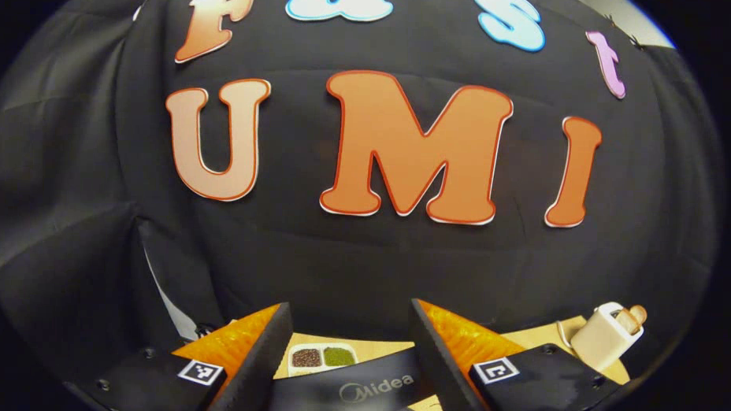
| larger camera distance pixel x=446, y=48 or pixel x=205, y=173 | pixel x=205, y=173 |
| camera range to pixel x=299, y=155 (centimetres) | 45 |
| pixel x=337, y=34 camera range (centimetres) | 37 |
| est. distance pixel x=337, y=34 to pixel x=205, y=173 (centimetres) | 45 |
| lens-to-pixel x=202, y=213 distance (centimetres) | 55 |
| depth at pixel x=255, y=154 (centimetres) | 46 |
